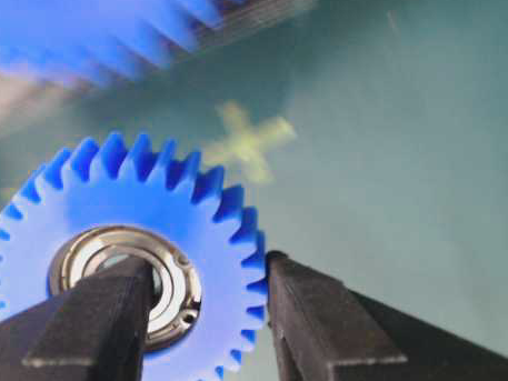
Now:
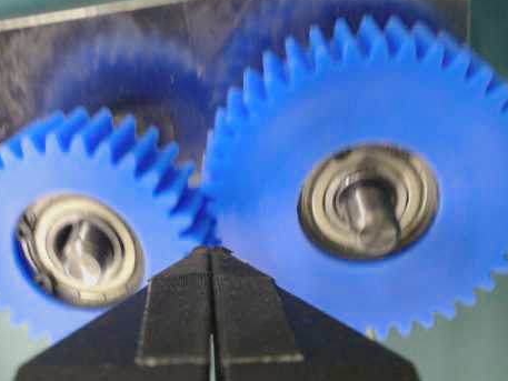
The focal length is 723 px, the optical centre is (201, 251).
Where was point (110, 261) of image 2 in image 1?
moved
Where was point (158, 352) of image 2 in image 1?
on the gripper
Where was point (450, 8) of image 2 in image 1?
out of view
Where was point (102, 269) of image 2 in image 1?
moved
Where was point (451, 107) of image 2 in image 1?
out of view
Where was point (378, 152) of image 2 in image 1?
out of view
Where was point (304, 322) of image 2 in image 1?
on the gripper
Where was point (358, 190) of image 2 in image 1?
out of view
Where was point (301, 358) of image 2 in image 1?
on the gripper
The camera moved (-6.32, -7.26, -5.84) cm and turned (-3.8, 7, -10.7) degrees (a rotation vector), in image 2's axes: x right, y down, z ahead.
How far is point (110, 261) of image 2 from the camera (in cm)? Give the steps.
Same point in image 1: it moved, so can't triangulate
Estimated depth ≈ 18.1 cm
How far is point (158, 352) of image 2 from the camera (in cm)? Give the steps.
Same point in image 1: it moves with the camera, so can't triangulate
Estimated depth ≈ 9.7 cm
